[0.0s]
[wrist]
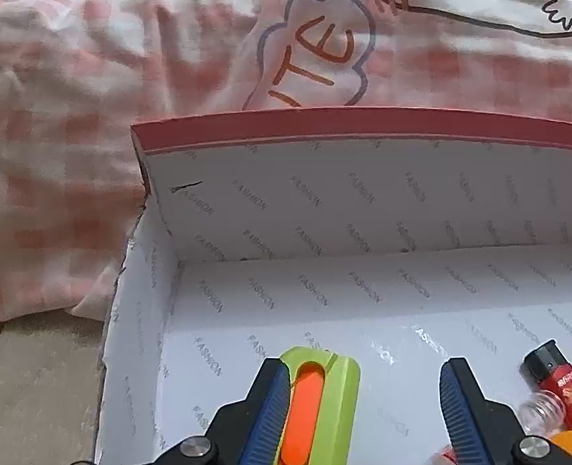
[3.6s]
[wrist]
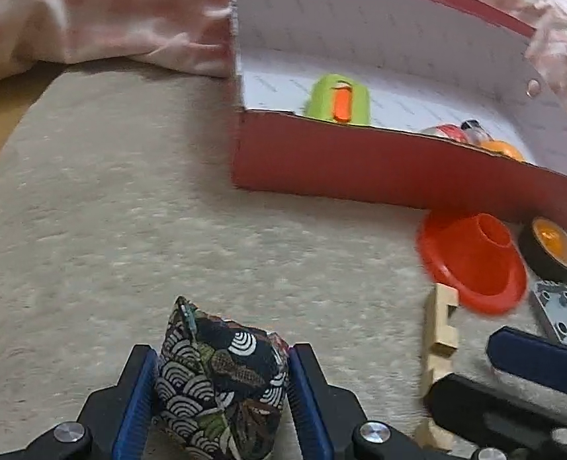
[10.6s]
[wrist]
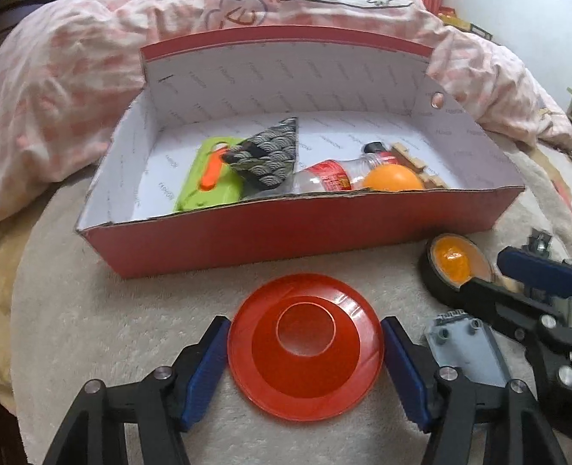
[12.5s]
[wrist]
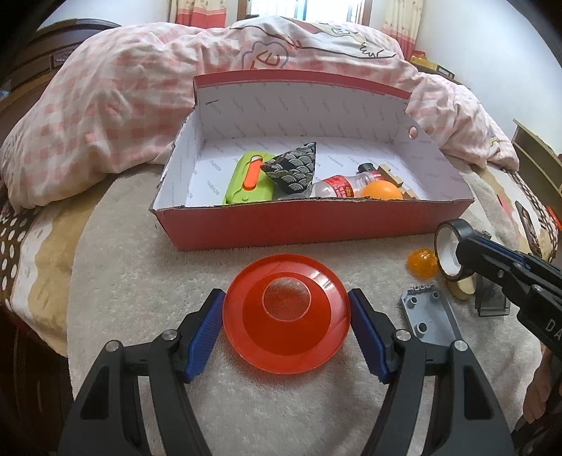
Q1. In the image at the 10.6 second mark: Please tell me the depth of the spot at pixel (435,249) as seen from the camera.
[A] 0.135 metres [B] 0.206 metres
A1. A

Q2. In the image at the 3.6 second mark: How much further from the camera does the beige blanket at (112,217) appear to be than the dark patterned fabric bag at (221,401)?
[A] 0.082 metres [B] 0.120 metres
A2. A

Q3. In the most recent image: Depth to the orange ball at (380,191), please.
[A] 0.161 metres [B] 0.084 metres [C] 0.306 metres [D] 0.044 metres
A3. A

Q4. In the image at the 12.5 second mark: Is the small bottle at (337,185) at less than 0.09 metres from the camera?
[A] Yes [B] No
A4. B

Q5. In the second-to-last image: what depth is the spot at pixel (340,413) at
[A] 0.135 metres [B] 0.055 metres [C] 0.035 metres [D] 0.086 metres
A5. D

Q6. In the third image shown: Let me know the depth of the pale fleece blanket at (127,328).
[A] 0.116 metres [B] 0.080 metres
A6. A

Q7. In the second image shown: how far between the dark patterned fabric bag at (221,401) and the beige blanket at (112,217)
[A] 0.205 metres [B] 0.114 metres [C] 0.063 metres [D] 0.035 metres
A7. B

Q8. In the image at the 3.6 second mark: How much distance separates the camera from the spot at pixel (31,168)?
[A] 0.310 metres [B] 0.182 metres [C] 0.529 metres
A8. B

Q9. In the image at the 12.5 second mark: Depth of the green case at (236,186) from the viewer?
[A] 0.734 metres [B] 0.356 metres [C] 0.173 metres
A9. C

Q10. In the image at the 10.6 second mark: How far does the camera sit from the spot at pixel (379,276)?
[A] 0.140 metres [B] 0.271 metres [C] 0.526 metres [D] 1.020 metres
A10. A

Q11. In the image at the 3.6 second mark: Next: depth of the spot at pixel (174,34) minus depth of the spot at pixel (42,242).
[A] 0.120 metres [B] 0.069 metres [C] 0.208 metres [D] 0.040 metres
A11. A

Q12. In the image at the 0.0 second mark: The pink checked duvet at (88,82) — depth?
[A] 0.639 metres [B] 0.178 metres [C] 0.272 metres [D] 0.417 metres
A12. B

